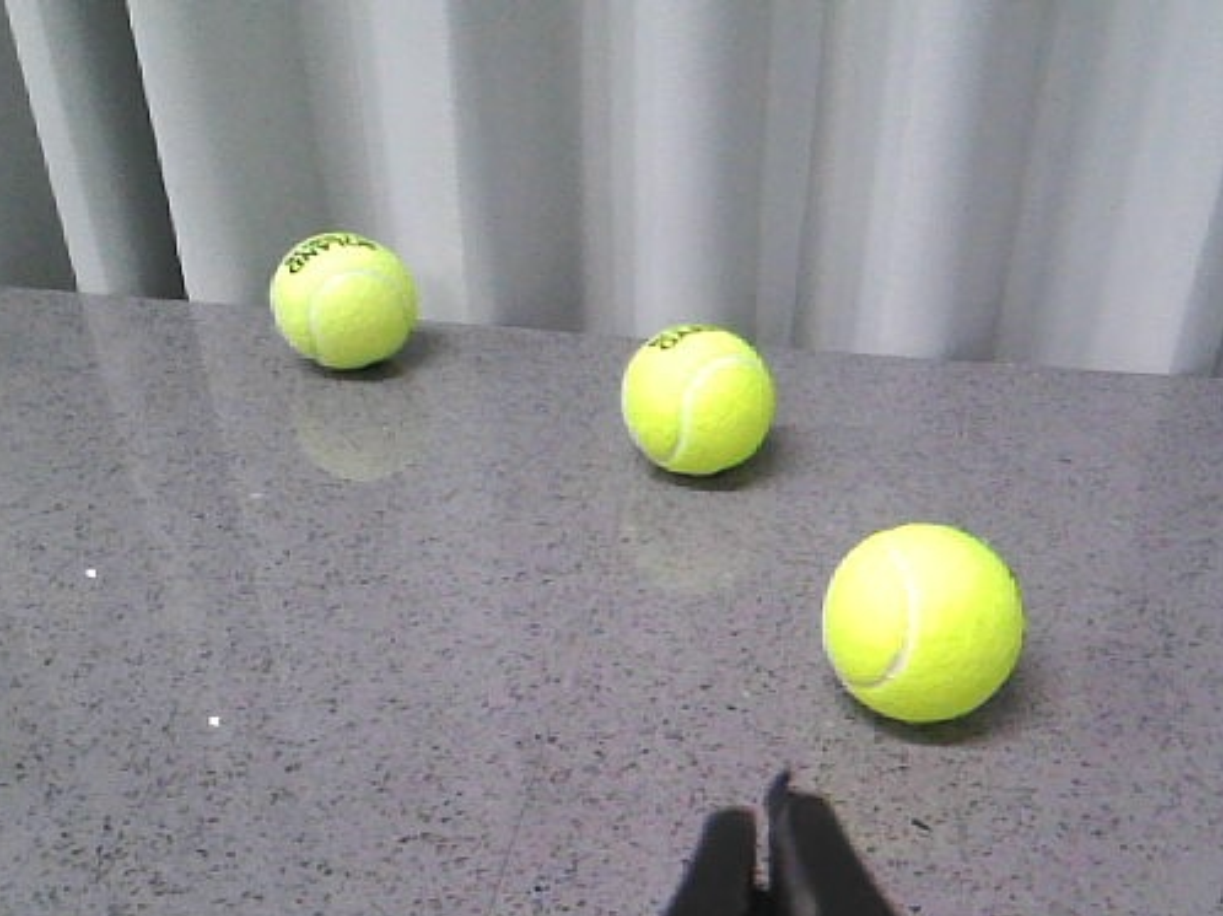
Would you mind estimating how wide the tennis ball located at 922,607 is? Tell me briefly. 64 mm
